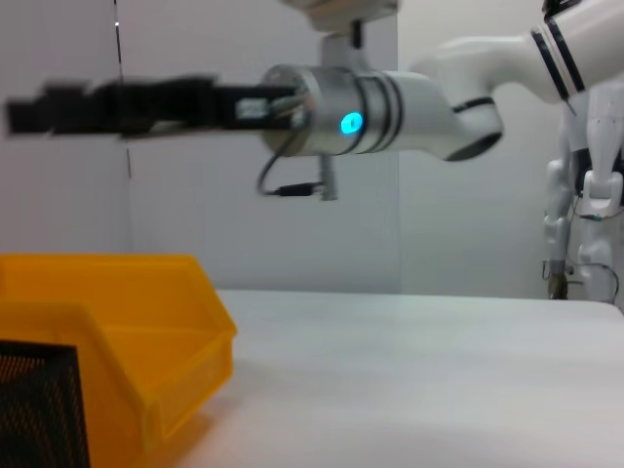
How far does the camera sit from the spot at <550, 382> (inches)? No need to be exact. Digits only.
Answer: 19
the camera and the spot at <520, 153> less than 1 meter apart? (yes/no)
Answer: No.
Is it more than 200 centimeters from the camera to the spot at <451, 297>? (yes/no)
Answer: No.
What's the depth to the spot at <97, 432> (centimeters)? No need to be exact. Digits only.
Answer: 36
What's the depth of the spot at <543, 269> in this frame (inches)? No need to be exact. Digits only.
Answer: 86
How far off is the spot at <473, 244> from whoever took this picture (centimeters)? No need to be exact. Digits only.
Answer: 229
